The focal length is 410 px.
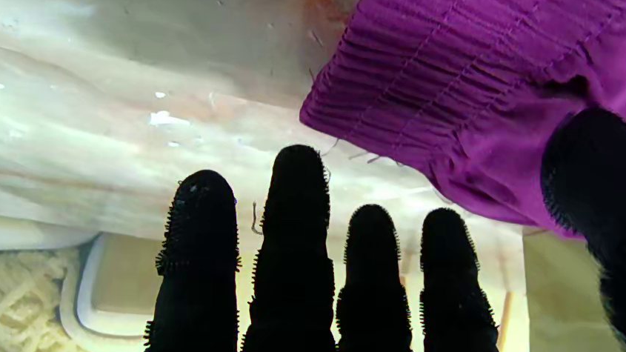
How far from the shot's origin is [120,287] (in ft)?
1.55

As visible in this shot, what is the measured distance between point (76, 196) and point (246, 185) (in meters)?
0.16

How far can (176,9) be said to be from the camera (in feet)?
0.35

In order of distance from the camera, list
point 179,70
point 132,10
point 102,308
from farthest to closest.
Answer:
point 102,308, point 179,70, point 132,10

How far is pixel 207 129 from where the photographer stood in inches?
6.70

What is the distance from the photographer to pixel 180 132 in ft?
0.58

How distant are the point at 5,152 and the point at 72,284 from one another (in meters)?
0.28

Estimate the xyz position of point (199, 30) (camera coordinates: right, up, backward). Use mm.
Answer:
(-29, 38, -112)

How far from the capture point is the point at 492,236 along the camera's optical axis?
259 mm

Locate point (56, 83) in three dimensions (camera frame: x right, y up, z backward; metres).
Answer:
(-0.088, 0.032, -0.155)

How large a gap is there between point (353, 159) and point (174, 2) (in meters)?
0.10

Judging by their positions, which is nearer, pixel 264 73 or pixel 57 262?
pixel 264 73

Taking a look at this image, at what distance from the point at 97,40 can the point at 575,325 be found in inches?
9.49

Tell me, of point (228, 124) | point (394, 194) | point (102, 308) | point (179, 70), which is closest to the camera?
point (179, 70)

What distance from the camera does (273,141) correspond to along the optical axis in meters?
0.17

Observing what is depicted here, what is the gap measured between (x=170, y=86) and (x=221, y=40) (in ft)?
0.12

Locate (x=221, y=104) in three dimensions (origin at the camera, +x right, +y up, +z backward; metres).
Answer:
(-0.031, 0.025, -0.148)

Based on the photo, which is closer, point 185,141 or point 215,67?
point 215,67

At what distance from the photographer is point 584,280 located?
0.639ft

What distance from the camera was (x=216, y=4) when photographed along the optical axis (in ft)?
0.33

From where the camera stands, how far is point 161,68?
0.13 m

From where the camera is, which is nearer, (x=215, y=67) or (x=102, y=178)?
(x=215, y=67)

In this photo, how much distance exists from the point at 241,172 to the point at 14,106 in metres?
0.09
